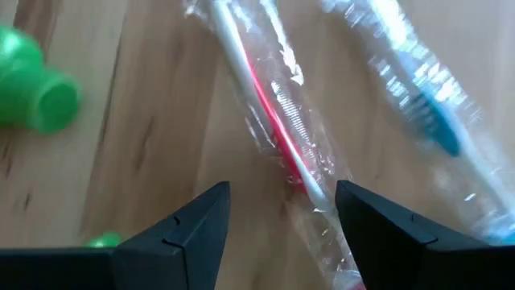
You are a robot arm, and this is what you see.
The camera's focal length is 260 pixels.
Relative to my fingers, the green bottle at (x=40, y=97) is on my left.
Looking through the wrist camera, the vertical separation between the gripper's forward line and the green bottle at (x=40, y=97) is 39 mm up.
